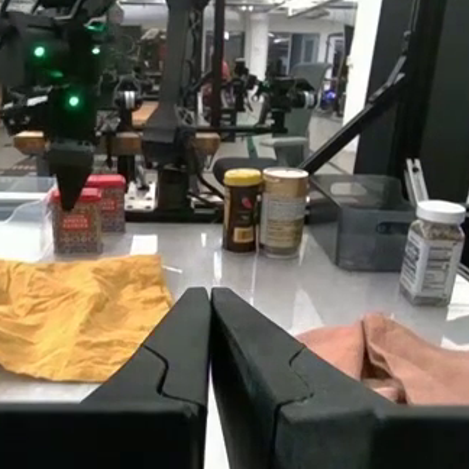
Would it be wrong to say the white-lidded jar is in the right half of the picture? Answer: no
To protect a centred gripper from the mustard cloth near (58, 319), on which side should a bumper pad go, right or left? Answer: left
In which direction, left or right, would the white-lidded jar travel across the frame if it were brought toward the middle? Answer: left
